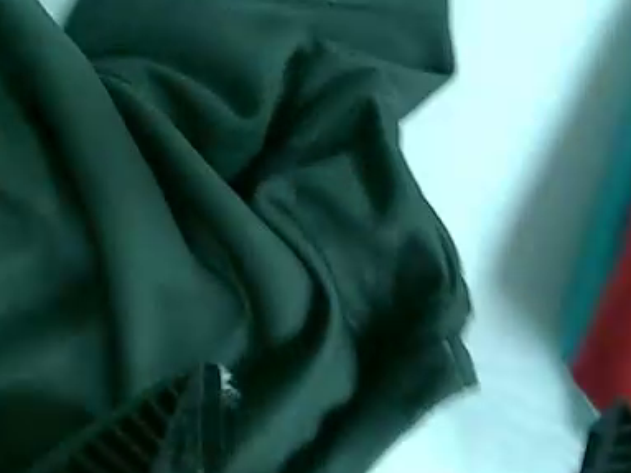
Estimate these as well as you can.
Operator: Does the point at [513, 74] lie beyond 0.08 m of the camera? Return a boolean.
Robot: true
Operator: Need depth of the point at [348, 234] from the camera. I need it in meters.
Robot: roughly 0.185 m
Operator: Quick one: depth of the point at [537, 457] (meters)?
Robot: roughly 0.215 m
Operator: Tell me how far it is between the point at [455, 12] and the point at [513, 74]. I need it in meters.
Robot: roughly 0.022 m
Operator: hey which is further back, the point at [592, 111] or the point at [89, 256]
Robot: the point at [592, 111]
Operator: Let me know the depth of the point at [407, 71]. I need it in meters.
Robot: roughly 0.195 m
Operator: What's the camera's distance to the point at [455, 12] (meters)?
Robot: roughly 0.199 m
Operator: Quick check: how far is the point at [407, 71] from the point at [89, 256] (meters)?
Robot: roughly 0.093 m
